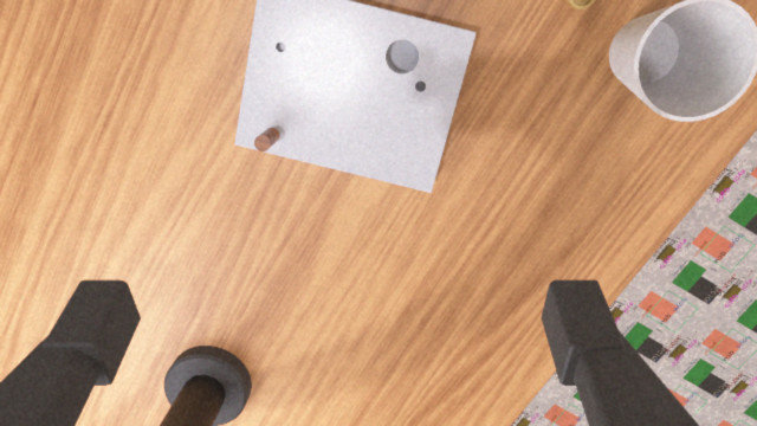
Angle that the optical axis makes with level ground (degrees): 70 deg
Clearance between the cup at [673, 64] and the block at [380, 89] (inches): 4 inches
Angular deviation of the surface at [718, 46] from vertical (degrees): 8 deg
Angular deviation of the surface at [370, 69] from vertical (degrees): 90 deg
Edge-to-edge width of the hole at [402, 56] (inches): 1 inch
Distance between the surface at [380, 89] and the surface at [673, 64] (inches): 10 inches
